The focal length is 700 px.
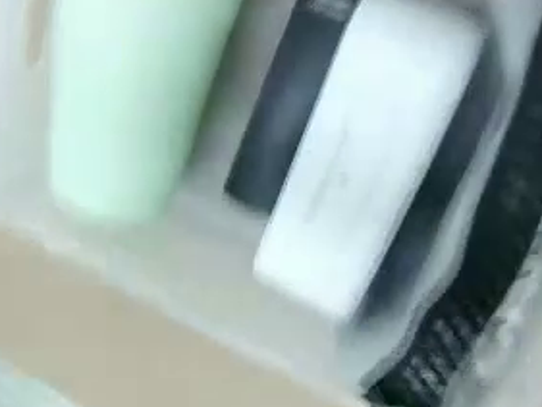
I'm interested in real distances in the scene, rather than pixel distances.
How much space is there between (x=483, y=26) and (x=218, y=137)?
5.99 inches

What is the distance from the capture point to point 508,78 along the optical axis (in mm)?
279

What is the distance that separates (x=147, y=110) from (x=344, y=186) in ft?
0.322

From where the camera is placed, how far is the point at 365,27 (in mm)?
260

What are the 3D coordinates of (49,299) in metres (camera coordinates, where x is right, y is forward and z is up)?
(-0.161, 0.494, -0.071)

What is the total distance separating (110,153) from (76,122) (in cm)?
2.2

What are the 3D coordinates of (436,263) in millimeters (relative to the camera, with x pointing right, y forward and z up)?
(74, 308, -26)

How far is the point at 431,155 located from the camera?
27.5 centimetres

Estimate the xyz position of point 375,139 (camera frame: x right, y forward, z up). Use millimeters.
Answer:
(42, 276, 25)

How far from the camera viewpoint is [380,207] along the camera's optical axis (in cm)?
29.1

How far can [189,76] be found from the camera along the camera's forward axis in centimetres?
31.8

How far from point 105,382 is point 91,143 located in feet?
0.815

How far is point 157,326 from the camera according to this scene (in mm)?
459

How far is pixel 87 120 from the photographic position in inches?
12.59

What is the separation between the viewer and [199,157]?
38.2 centimetres

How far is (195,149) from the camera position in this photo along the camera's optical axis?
381 millimetres

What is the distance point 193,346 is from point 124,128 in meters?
0.186

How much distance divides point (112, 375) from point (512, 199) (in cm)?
33.3
